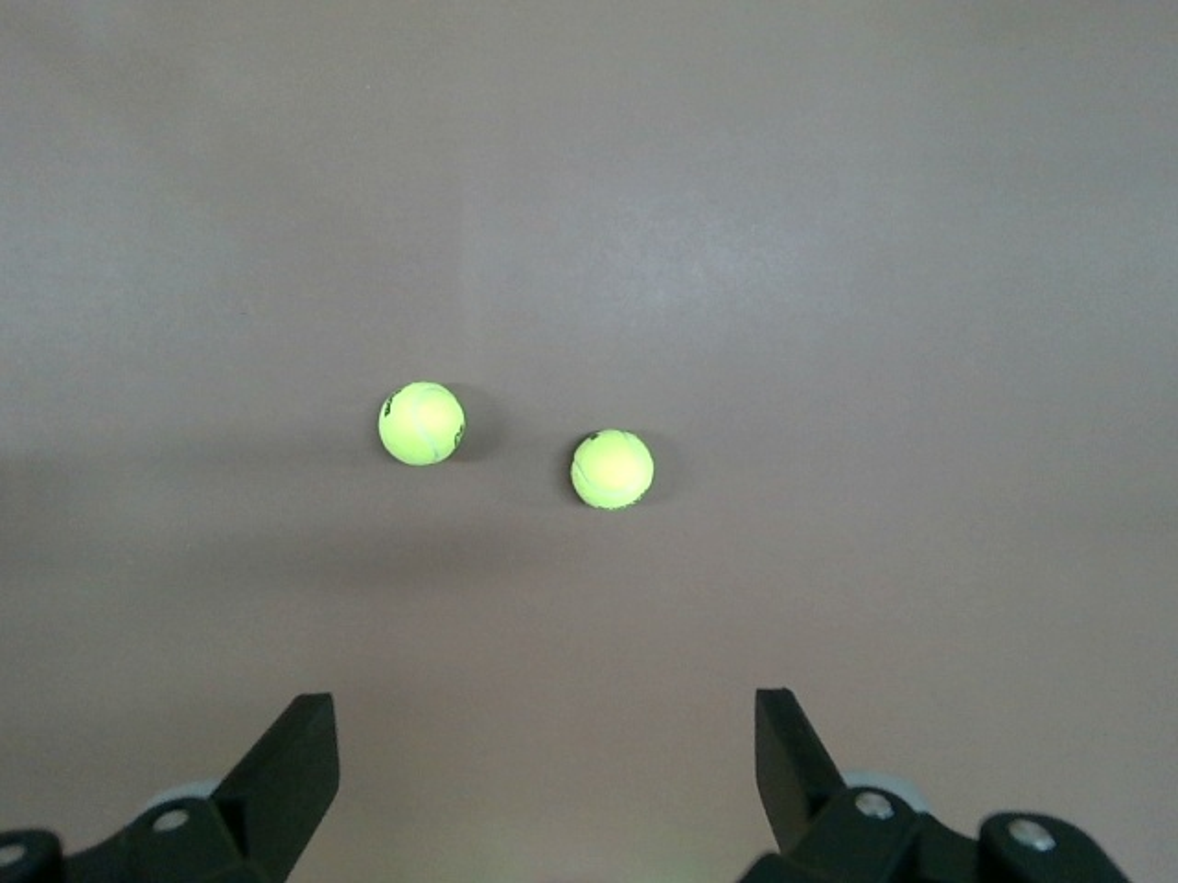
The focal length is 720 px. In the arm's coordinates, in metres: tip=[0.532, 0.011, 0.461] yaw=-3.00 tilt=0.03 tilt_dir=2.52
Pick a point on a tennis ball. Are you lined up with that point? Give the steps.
Tennis ball: at (424, 422)
Where the gripper would land: (563, 441)
Gap right in the picture ~ -0.106 m
Gap up in the picture ~ 0.025 m
Picture right, in the arm's axes = (cos(yaw), sin(yaw)) = (cos(-3.00), sin(-3.00)) = (-0.990, -0.141)
Picture up, in the arm's axes = (-sin(yaw), cos(yaw)) = (0.141, -0.990)
Move = gap right * picture right + gap up * picture up = -0.106 * (-0.990, -0.141) + 0.025 * (0.141, -0.990) = (0.108, -0.010) m
Target = tip + move = (0.532, 0.011) + (0.108, -0.010) = (0.640, 0.001) m
Length of the move = sqrt(0.108**2 + (-0.010)**2) = 0.108 m
Lined up (within 0.02 m)? 0.108 >= 0.02, so no
